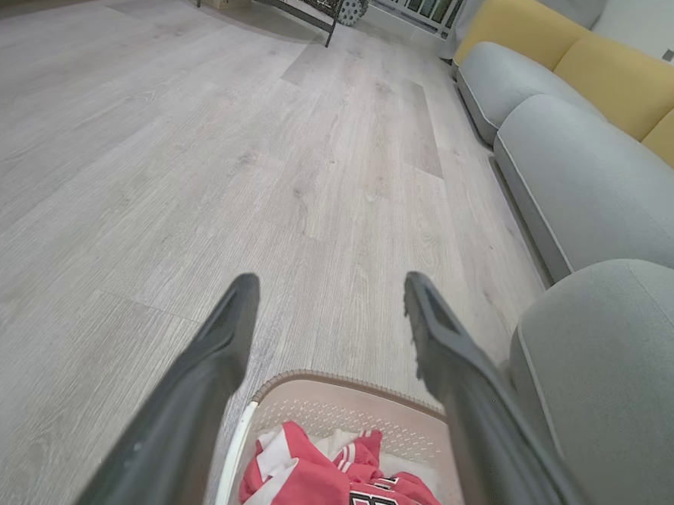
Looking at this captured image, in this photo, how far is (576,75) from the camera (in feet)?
7.427

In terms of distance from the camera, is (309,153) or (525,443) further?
(309,153)

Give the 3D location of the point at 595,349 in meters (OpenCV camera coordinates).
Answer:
(0.387, 0.146, 0.548)

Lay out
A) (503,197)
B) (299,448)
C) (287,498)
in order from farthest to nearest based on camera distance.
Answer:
(503,197) > (299,448) > (287,498)

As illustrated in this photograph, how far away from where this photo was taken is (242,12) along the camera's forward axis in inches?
79.89

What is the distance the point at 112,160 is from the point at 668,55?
2.911 m

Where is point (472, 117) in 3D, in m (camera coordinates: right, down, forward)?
(0.782, -0.789, 2.111)

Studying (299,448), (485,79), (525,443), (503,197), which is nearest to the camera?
(525,443)

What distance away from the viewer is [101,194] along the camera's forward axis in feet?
2.413

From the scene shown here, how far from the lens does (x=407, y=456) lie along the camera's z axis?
0.514 meters

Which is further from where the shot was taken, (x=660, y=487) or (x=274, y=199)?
(x=274, y=199)

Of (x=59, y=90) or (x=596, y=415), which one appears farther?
(x=59, y=90)

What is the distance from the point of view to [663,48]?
2085 mm

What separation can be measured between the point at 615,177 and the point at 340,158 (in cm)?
80.4

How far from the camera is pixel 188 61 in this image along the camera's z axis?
131.3cm

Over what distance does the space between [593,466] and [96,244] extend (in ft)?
2.753

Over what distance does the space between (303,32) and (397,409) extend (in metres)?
2.316

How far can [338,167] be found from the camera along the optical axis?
1163mm

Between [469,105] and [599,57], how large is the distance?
0.834m

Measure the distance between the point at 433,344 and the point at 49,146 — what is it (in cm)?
97.2

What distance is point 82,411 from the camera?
0.473 metres

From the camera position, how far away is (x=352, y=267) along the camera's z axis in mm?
851

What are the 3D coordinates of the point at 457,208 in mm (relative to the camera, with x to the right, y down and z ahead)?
(413, -154, 1268)
